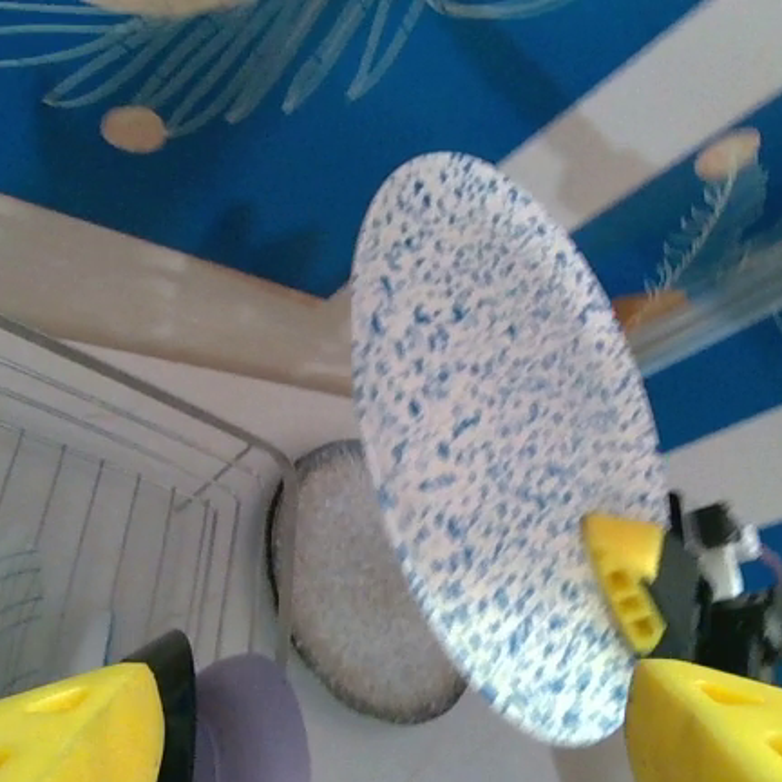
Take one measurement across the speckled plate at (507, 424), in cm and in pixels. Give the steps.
Physical size ≈ 24.3 cm
Opposite edges: (429, 157), (596, 741)
Apparent size = √((596 − 429)² + (741 − 157)²) = 607 px
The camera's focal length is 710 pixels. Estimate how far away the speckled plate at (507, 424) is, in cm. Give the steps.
Distance from the camera = focal length × physical size ÷ apparent size = 710 × 24.3 ÷ 607 = 28.4 cm
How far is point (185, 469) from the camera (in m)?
0.586
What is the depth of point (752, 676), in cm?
30.3
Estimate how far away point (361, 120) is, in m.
0.448
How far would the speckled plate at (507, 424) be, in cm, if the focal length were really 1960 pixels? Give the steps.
Distance from the camera = focal length × physical size ÷ apparent size = 1960 × 24.3 ÷ 607 = 78.5 cm
